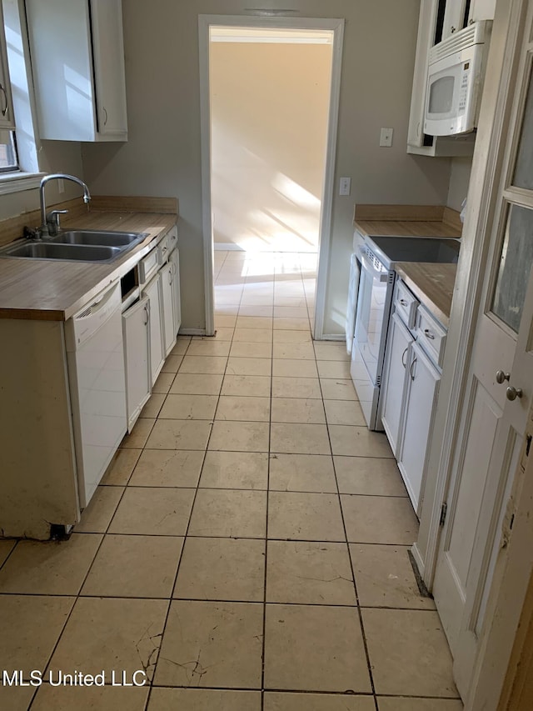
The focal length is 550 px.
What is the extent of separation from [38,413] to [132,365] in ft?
2.60

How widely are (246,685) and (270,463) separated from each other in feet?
3.75

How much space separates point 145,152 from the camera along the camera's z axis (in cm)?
376

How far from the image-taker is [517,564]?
0.91 metres

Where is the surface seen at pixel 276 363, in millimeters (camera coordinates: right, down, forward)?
(71, 51, 3752)

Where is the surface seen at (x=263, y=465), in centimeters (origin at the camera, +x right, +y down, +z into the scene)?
(-1, 52, 258)

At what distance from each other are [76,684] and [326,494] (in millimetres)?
1208

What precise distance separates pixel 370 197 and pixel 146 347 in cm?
197

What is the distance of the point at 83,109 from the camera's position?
9.94ft

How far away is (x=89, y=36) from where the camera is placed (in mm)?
2967

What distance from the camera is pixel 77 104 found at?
3.02 metres

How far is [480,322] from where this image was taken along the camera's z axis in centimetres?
151

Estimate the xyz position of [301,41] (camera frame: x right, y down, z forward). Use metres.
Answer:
(0.39, -3.48, 6.08)

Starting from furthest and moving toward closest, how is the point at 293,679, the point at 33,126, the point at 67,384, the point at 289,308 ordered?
the point at 289,308 → the point at 33,126 → the point at 67,384 → the point at 293,679

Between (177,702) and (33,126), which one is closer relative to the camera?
(177,702)

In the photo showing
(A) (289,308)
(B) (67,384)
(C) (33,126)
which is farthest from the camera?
(A) (289,308)

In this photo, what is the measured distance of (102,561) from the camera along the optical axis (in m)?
1.96

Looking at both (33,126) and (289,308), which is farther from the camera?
(289,308)

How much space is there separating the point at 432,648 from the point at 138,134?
3424 millimetres

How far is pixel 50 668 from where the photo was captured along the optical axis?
156cm

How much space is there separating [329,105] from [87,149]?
167 cm

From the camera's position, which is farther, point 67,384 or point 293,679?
point 67,384

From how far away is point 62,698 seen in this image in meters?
1.48
